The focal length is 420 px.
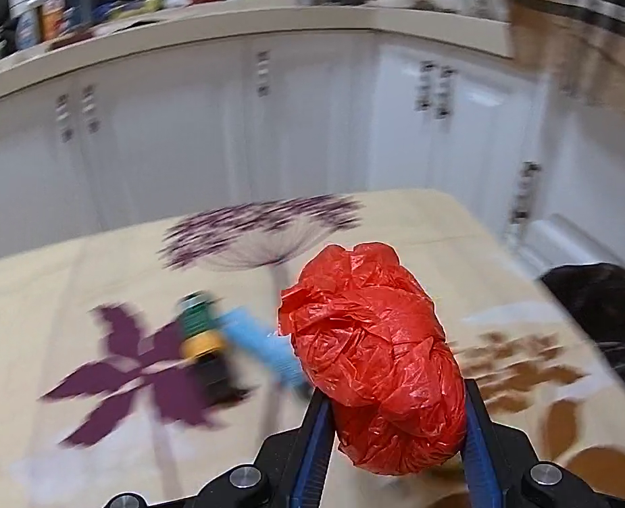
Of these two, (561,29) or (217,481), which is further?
(561,29)

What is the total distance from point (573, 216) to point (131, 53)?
98.1 cm

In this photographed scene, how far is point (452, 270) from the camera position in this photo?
0.286 metres

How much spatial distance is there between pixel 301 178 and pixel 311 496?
1152 mm

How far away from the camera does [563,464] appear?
0.155 m

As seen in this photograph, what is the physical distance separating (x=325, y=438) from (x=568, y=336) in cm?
20.1

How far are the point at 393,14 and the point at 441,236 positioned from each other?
0.802m

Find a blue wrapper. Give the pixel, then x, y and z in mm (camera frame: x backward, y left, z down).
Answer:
(260, 345), at (-222, 29, 49)

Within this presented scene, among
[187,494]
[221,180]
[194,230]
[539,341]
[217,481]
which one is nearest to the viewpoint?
[217,481]

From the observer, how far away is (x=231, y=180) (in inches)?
44.30

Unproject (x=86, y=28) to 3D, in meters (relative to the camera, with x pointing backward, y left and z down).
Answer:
(-1.082, 0.790, -0.753)

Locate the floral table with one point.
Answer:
(50, 449)

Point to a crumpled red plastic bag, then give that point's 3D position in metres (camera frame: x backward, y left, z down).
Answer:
(379, 354), at (-0.103, -0.017, 0.026)

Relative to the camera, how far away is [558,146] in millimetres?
557

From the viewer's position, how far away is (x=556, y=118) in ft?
1.791

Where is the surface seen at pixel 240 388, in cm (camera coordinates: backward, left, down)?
(-21.3, 4.1, 7.1)

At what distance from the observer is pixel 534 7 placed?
0.454 m

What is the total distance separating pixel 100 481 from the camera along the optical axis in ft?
0.544

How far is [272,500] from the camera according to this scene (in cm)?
7.3

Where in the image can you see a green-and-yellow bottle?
(203, 345)

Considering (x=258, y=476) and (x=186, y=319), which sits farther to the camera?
(x=186, y=319)
